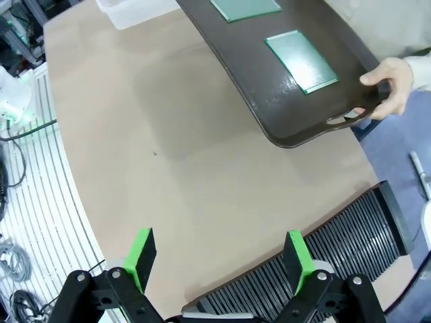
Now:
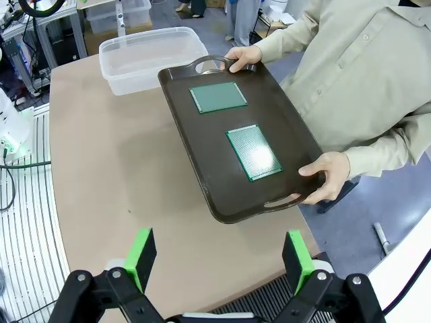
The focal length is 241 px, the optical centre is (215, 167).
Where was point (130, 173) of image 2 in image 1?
[150, 108]
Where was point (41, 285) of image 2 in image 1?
[68, 259]
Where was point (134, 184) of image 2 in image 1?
[156, 121]
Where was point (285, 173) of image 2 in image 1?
[341, 85]
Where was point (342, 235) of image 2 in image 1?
[379, 164]
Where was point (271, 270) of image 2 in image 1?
[329, 205]
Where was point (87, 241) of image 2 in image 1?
[110, 199]
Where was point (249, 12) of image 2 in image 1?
out of view
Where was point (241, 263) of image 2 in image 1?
[295, 199]
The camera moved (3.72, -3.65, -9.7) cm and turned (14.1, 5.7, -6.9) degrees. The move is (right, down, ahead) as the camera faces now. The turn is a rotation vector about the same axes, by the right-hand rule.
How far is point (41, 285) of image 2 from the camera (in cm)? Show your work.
Same point in image 1: (68, 259)
Lens distortion: too large to triangulate
Depth ≈ 51.4 cm
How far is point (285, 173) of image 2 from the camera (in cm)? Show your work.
Same point in image 1: (341, 85)
Lens distortion: too large to triangulate
Depth ≈ 47.6 cm
